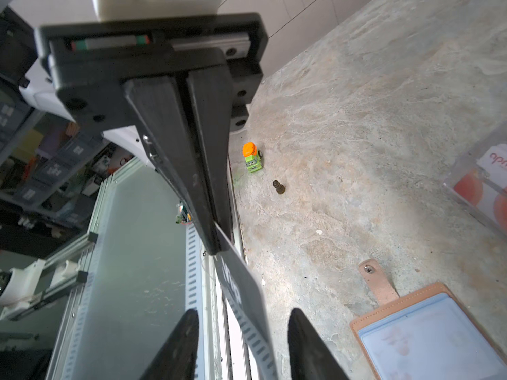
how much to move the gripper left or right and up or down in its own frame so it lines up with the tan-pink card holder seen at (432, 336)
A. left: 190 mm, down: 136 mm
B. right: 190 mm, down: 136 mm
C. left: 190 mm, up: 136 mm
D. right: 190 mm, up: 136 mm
B
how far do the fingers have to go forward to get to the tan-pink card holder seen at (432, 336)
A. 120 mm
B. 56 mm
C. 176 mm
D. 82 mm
D
